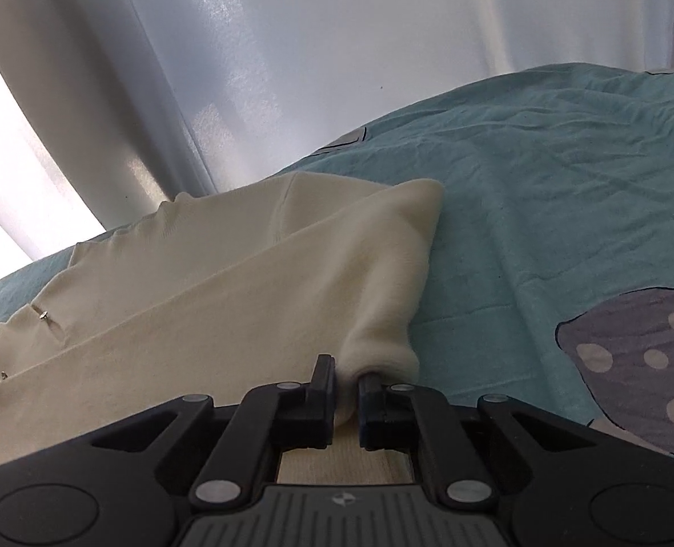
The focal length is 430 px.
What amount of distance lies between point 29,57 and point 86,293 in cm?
25.4

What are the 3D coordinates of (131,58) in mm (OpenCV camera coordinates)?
(-208, -215, 349)

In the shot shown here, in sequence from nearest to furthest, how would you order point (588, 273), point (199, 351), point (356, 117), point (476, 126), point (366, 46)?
point (588, 273)
point (199, 351)
point (476, 126)
point (366, 46)
point (356, 117)

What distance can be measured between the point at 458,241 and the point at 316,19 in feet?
0.905

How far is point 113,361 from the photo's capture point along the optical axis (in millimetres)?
226

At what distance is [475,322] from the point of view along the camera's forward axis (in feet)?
0.539

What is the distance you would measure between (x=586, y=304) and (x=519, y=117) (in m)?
0.166

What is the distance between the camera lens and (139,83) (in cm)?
36.9

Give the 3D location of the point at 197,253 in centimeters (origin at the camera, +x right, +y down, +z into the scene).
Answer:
(-9.4, -1.3, 27.5)

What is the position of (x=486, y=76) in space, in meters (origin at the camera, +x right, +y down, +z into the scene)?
(0.151, -0.201, 0.377)

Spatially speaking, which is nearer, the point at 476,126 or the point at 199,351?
the point at 199,351

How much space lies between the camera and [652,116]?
0.658 feet

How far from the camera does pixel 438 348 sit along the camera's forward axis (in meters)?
0.163

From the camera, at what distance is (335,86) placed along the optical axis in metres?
0.393

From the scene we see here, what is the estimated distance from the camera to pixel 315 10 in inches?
13.28

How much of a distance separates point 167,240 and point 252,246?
98 mm

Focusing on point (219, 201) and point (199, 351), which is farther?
point (219, 201)

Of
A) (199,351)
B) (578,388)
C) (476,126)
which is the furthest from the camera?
(476,126)

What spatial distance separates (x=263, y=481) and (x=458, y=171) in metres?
0.214

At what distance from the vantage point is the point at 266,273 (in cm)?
21.8

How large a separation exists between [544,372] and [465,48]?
34.6cm

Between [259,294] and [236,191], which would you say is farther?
[236,191]

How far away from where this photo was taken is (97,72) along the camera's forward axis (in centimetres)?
34.5
